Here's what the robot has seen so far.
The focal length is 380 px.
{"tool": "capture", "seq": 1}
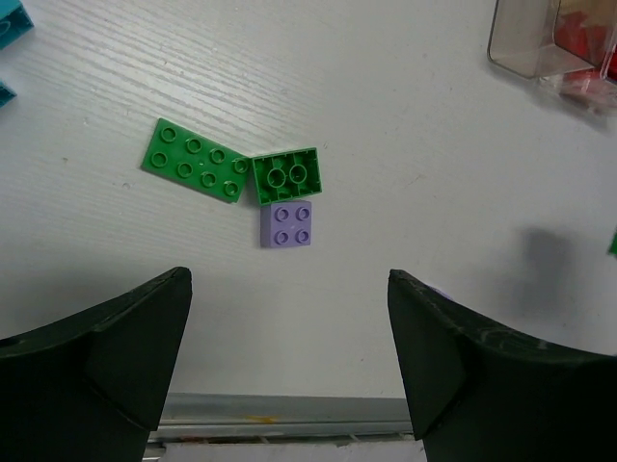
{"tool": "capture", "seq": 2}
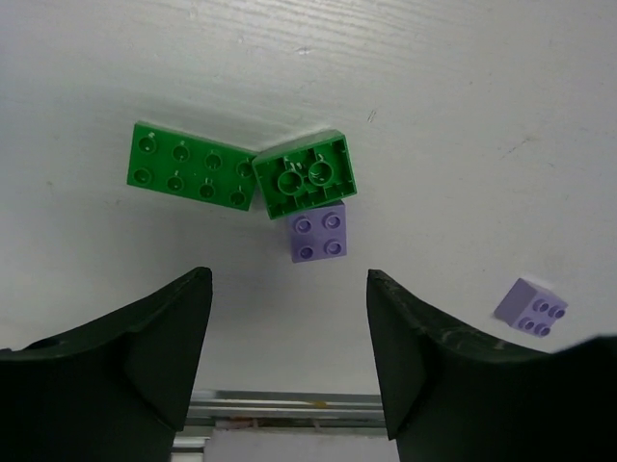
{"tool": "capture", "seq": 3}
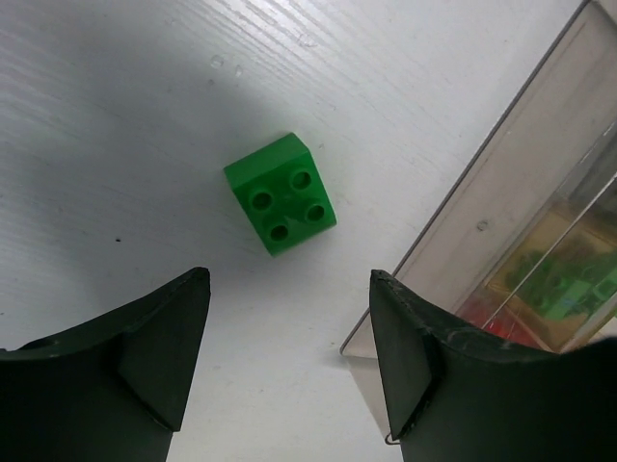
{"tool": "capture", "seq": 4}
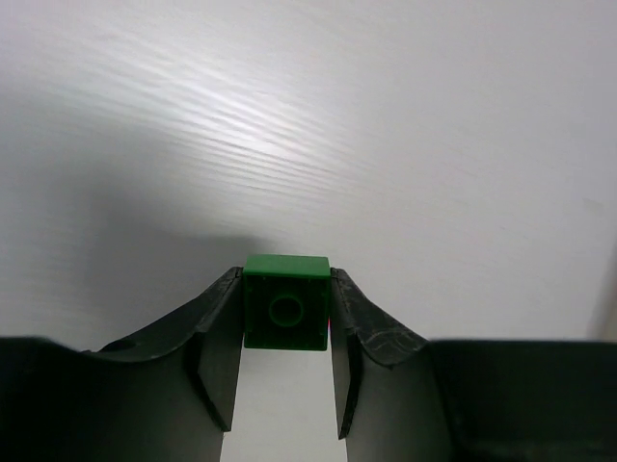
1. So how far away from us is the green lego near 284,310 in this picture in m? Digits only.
0.136
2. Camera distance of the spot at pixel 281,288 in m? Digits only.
0.133
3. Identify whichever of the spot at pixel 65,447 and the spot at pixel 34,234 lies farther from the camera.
spot at pixel 34,234
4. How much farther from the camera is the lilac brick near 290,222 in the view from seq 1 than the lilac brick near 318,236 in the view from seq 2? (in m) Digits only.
0.055
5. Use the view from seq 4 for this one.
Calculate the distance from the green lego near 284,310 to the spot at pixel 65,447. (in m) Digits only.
0.097
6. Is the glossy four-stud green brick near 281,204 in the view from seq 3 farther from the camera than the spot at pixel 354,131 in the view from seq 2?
no
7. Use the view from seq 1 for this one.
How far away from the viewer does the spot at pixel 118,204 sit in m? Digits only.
0.229
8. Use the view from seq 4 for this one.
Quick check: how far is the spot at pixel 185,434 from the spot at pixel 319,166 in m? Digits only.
0.150
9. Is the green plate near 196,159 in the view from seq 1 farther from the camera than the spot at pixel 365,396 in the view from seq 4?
yes
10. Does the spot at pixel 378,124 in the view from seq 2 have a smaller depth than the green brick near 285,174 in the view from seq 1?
yes
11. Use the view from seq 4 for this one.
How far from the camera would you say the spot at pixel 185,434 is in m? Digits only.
0.074
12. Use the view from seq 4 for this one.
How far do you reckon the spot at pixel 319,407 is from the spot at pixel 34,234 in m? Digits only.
0.183
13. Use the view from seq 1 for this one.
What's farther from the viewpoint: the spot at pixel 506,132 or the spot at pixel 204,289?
spot at pixel 506,132
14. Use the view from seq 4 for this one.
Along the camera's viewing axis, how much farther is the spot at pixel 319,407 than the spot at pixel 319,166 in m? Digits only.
0.038
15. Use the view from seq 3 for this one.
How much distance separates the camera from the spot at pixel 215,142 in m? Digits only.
0.143
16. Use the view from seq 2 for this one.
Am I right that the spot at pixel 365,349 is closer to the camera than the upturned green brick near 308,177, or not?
no
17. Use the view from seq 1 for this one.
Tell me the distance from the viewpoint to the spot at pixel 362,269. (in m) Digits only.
0.323
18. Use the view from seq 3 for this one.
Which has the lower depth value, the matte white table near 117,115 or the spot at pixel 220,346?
matte white table near 117,115
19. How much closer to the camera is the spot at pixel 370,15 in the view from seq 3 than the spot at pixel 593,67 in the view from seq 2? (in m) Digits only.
0.077
